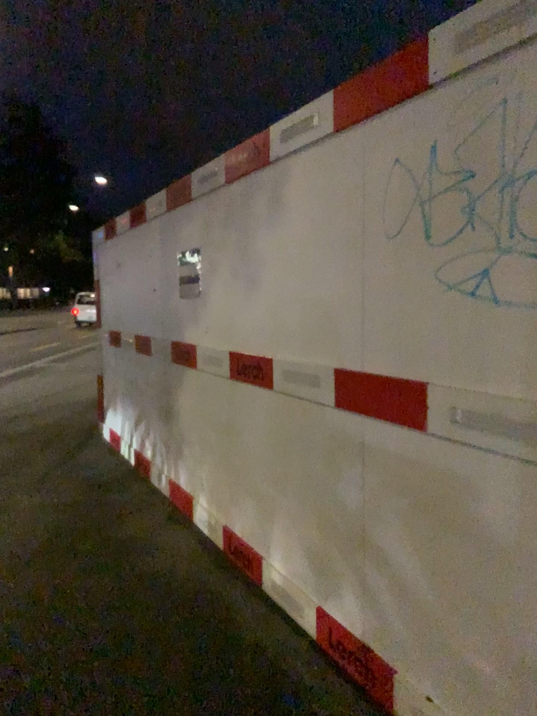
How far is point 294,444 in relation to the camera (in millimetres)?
2605

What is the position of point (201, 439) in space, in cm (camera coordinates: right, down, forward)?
(-41, 55, 370)

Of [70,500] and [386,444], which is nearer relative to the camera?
[386,444]

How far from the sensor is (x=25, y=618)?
2639 millimetres

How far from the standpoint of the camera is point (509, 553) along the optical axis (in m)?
1.54

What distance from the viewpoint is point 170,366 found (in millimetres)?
4148

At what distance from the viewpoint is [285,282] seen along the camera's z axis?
8.53ft

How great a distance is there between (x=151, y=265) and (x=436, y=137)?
3.08 m

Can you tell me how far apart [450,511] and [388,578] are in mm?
431

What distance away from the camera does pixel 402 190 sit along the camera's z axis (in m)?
1.87

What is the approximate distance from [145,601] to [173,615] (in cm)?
19

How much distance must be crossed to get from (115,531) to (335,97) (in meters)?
2.72

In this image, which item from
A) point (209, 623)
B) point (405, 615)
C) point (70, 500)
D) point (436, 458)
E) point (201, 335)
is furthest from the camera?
point (70, 500)

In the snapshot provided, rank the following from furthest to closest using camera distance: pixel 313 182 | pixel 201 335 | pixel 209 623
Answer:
pixel 201 335, pixel 209 623, pixel 313 182

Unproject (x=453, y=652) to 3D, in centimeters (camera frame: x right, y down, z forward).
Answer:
(54, 88, 174)

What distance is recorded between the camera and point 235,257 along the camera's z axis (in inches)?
122

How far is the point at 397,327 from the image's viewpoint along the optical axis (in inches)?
76.0

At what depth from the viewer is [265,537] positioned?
2.90 meters

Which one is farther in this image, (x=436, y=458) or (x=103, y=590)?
(x=103, y=590)

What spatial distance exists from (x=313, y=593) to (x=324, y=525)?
312 mm

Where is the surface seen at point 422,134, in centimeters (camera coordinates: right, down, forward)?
(46, -64, 177)

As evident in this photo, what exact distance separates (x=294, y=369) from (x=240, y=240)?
2.71 ft

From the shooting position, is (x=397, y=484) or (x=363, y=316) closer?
(x=397, y=484)
